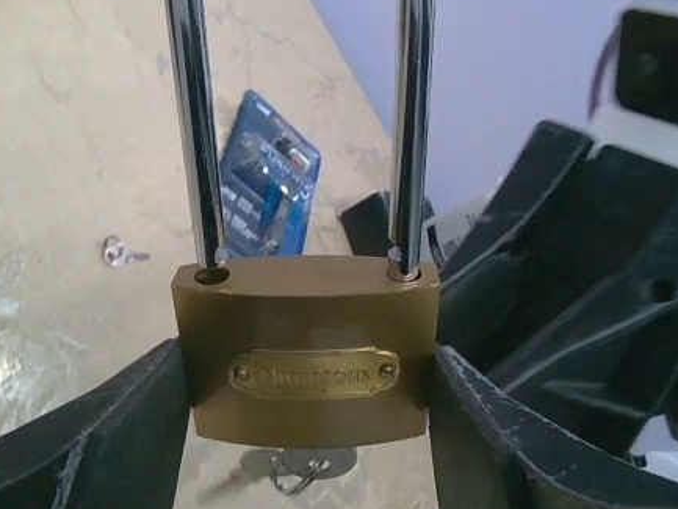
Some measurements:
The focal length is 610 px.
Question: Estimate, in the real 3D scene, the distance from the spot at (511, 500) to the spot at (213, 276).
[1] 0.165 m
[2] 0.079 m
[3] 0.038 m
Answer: 2

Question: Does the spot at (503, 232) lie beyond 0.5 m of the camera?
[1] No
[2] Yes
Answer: 1

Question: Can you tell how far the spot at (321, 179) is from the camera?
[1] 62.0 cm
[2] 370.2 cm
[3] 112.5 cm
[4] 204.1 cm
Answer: 1

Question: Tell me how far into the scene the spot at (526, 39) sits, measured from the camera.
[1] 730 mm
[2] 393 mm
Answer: 1

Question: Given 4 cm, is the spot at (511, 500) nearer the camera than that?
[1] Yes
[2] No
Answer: 2

